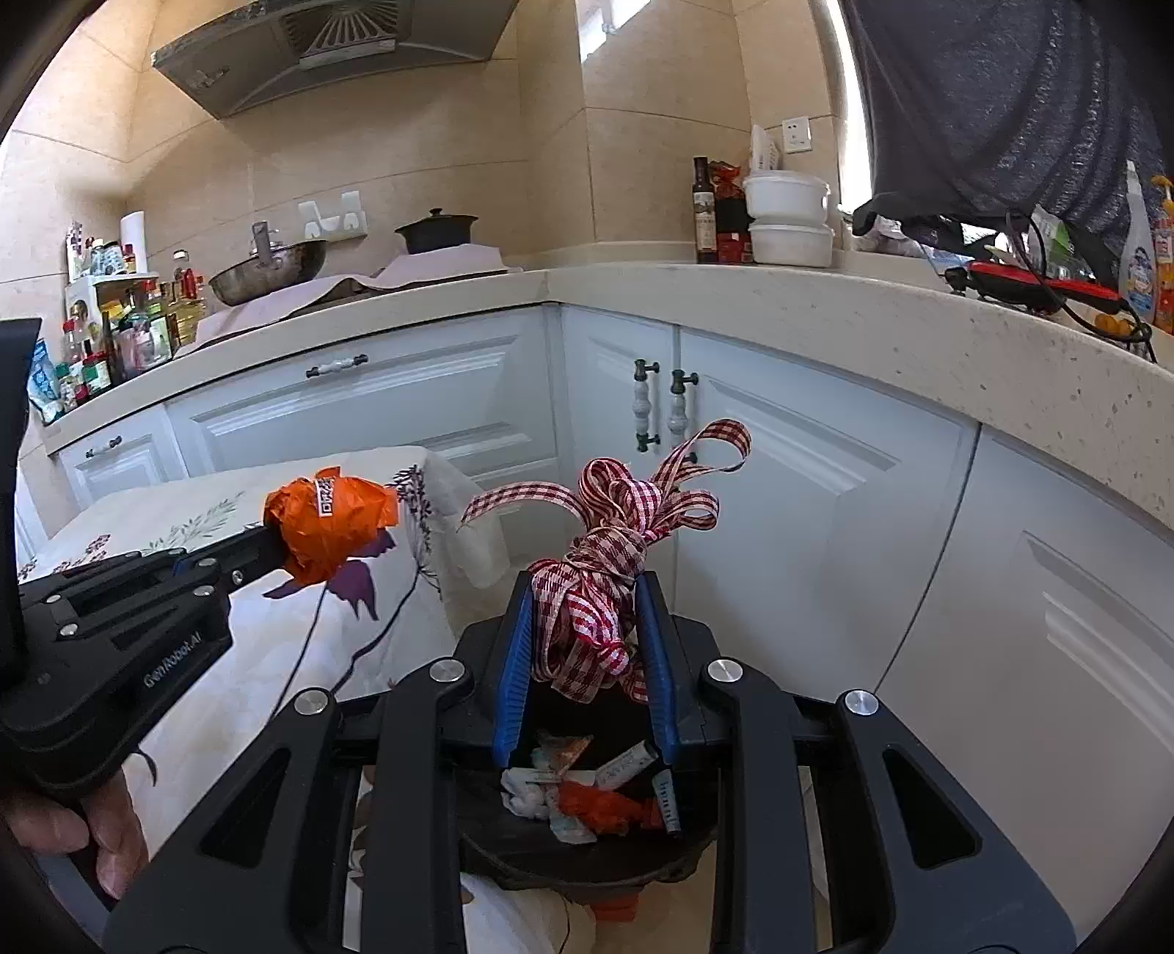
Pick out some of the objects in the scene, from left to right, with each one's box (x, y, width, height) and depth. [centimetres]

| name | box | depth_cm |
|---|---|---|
| white floral tablecloth | [20, 447, 488, 406] | 30.4 |
| black cooking pot | [395, 208, 83, 46] | 88.2 |
| black trash bin | [443, 573, 285, 330] | 30.6 |
| dark glass bottle | [693, 156, 25, 107] | 77.5 |
| white plastic container | [743, 170, 87, 56] | 68.3 |
| white plastic container | [750, 221, 84, 47] | 70.3 |

